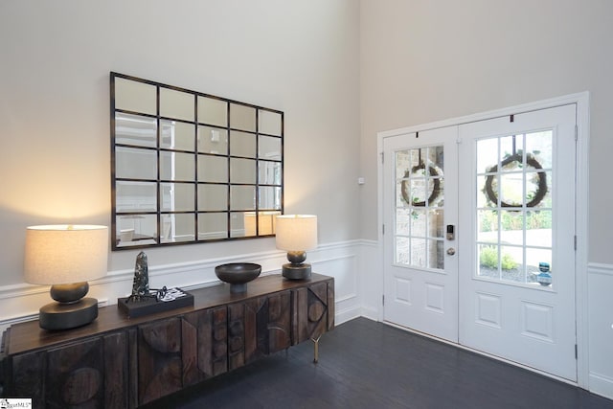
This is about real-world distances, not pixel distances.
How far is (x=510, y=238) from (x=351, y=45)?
8.99 feet

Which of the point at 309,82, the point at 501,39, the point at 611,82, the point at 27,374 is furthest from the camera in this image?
the point at 309,82

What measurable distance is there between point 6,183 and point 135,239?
78cm

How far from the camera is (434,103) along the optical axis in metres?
3.30

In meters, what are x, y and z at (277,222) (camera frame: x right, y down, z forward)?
(-0.26, 0.16, 2.88)

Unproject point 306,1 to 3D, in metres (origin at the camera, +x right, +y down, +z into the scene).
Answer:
(0.01, -2.13, 3.39)

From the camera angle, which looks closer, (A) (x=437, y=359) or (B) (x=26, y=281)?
(B) (x=26, y=281)

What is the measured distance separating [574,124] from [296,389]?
9.61ft

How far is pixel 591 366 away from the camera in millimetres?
2422

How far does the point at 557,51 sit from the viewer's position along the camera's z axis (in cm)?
257

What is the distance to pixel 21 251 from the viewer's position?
1934mm

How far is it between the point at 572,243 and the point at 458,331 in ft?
4.16

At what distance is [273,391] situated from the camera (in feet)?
7.91

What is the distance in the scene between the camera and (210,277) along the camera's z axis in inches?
106

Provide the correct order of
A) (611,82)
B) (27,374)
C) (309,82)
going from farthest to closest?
1. (309,82)
2. (611,82)
3. (27,374)

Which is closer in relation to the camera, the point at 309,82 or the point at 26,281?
the point at 26,281

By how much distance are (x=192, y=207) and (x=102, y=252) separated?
31.2 inches

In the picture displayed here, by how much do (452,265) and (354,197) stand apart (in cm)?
133

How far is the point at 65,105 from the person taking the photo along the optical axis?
2.05 meters

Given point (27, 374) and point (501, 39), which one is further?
point (501, 39)

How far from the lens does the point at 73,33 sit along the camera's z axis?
81.7 inches

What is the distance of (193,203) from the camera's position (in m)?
2.56

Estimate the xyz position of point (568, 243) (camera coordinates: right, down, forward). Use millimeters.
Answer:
(2050, 307, 2529)
